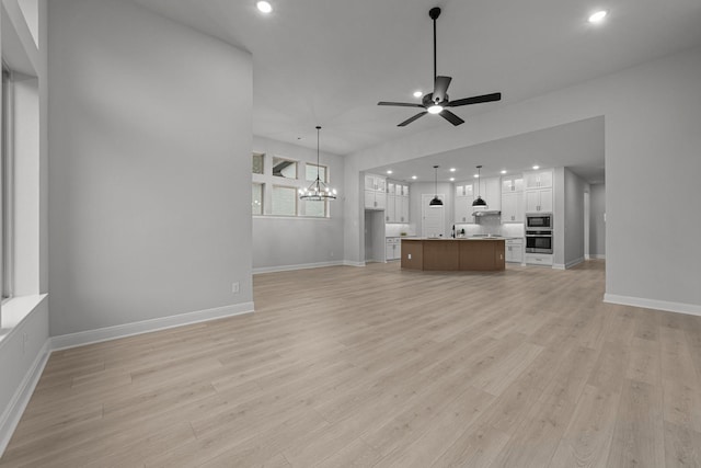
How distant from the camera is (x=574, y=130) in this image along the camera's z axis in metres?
5.39

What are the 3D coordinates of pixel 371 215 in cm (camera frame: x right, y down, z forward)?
(82, -71, 1083)

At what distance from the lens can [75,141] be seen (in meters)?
2.85

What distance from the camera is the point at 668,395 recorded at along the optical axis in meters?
1.95

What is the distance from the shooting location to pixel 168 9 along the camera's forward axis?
3.30 m

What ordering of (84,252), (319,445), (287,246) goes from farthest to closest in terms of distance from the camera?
1. (287,246)
2. (84,252)
3. (319,445)

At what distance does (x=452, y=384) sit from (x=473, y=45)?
4250mm

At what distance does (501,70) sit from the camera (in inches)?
178

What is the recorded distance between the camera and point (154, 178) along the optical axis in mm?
3275

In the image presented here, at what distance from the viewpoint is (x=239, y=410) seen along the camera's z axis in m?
1.80

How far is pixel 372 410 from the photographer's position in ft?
5.88

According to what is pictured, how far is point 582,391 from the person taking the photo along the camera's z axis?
1.99 metres

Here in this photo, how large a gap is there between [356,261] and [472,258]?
352 centimetres

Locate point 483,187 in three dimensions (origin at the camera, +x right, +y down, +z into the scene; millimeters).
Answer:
(5007, -1731, 10672)

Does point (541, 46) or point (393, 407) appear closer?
point (393, 407)

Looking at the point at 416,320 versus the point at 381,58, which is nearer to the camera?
the point at 416,320

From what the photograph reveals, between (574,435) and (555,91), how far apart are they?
5.67 metres

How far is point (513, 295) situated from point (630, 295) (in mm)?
1581

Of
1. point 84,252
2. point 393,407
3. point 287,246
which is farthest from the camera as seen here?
point 287,246

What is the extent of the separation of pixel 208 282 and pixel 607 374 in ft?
13.6

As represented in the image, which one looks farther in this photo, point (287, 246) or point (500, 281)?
point (287, 246)

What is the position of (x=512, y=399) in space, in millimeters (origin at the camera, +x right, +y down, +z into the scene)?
(1082, 1108, 1899)

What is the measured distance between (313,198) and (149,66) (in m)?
4.62
